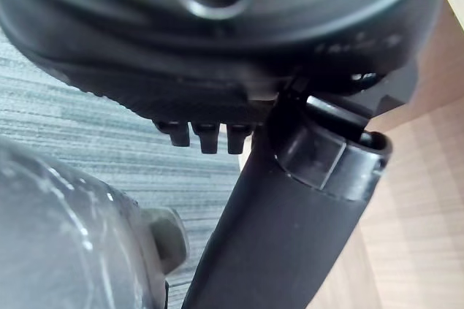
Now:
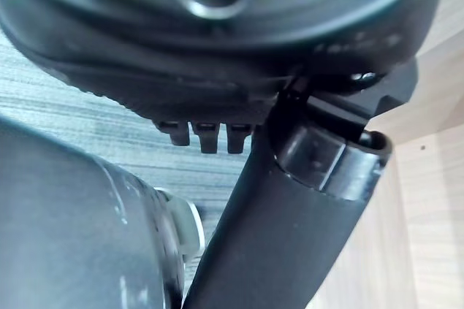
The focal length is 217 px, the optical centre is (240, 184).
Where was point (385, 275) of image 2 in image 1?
[347, 280]
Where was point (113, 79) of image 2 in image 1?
on the gripper
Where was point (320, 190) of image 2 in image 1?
moved
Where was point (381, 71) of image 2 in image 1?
on the gripper
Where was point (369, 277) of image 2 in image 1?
[332, 286]
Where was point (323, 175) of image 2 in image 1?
moved
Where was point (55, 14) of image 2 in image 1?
on the gripper
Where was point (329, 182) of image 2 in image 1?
moved
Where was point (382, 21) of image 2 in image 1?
on the gripper
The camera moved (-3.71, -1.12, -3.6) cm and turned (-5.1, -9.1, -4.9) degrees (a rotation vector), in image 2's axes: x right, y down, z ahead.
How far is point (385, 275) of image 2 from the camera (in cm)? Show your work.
In image 1: (347, 280)
Lens distortion: small
Corrected for the turn = (347, 280) rotated by (5.1, 9.1, 4.9) degrees = (380, 276)
Shift in x = 380 − 385 = -5 px, too small to triangulate
Estimated depth ≈ 56.7 cm
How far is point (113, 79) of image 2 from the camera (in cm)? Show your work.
In image 1: it moves with the camera, so can't triangulate
Estimated depth ≈ 5.2 cm
